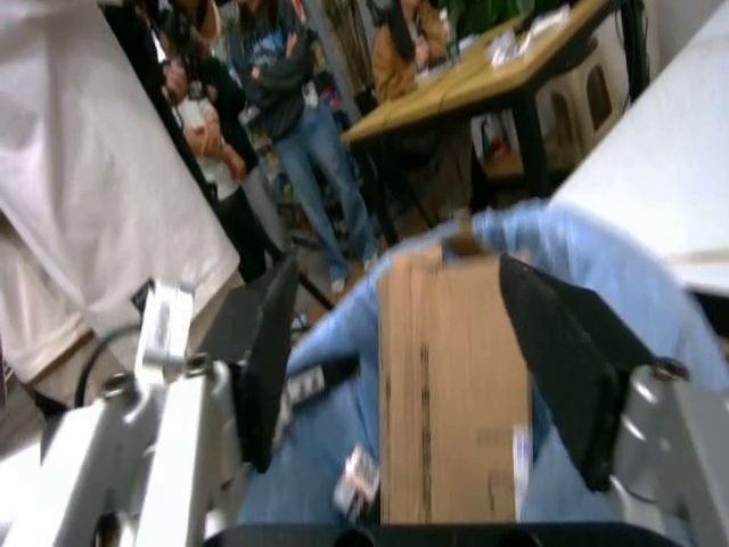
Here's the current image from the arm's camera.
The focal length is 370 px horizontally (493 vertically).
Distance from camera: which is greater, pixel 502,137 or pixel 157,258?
Of pixel 502,137 and pixel 157,258, the one farther from the camera is pixel 502,137.
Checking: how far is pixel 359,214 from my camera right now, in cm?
Seen from the camera, pixel 359,214 lies at a depth of 234 cm.
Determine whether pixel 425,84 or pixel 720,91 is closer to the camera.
For pixel 425,84 versus pixel 720,91, closer to the camera is pixel 720,91.
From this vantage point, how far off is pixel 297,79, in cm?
From where the picture was taken, pixel 297,79 is about 196 cm away.
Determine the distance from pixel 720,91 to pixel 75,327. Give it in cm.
As the crow flies, pixel 720,91 to pixel 75,327 is 109 cm.
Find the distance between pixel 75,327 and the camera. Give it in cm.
The distance between the lens and pixel 75,327 is 76 cm.
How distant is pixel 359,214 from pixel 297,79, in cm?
The Euclidean distance from pixel 297,79 to pixel 359,214 measures 70 cm.
